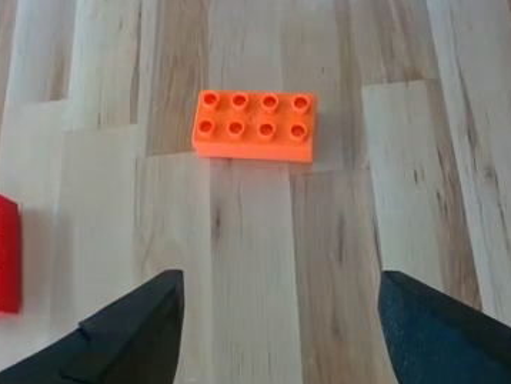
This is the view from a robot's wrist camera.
width check, the small orange rectangular plastic brick seen at (251, 124) vs 0.084 meters: is it wider
a: Yes b: No
b
Actual length of the small orange rectangular plastic brick seen at (251, 124), please.
a: 0.063 meters b: 0.041 meters
a
please estimate depth for the small orange rectangular plastic brick seen at (251, 124)
a: 0.148 meters b: 0.244 meters c: 0.402 meters
b
